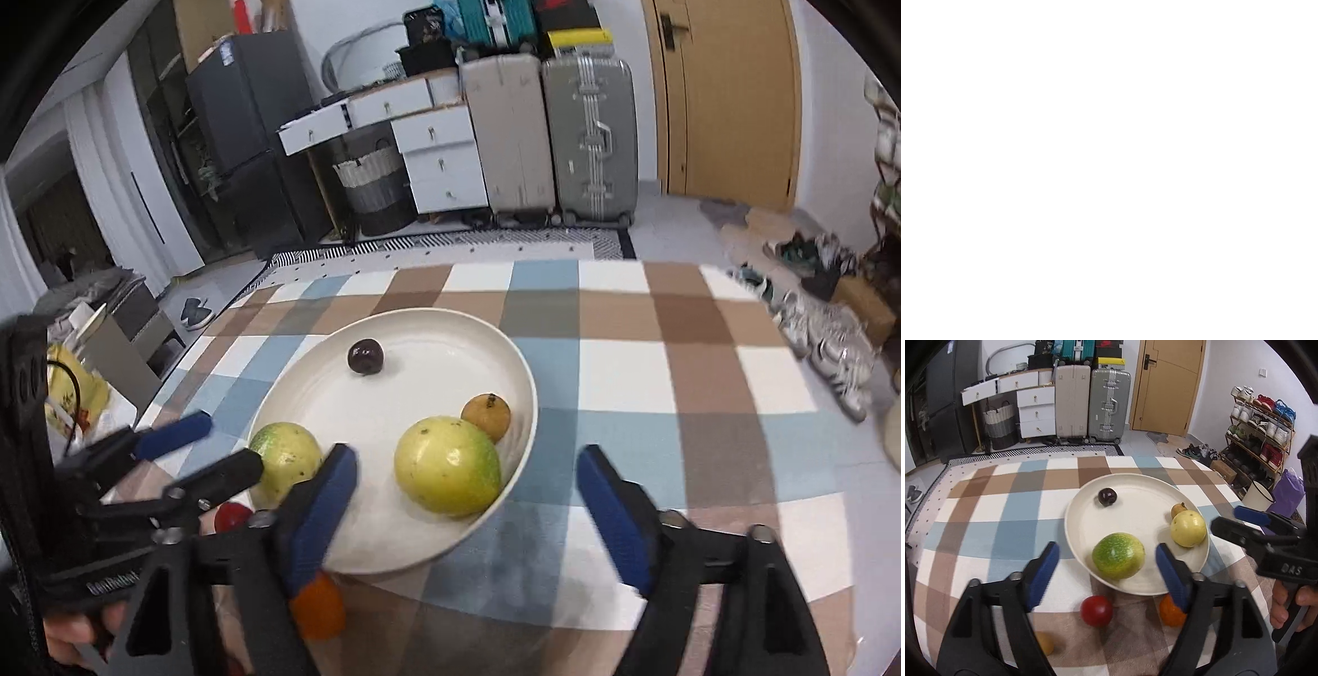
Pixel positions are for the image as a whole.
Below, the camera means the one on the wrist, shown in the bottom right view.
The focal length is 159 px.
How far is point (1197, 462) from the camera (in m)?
0.410
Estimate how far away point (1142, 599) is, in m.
0.147
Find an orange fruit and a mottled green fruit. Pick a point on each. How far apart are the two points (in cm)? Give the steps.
Orange fruit: at (1172, 611), depth ≈ 11.0 cm
Mottled green fruit: at (1118, 556), depth ≈ 13.7 cm
Offset in the image plane ≈ 7.1 cm
Depth offset = 13.7 − 11.0 = 2.7 cm
Total distance = √(offset in the image plane² + depth offset²) = √(7.1² + 2.7²) = 7.6 cm
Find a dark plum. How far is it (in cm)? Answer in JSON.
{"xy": [1107, 497], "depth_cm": 22.6}
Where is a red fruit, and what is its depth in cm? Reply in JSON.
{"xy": [1096, 610], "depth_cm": 11.3}
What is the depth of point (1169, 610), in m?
0.112
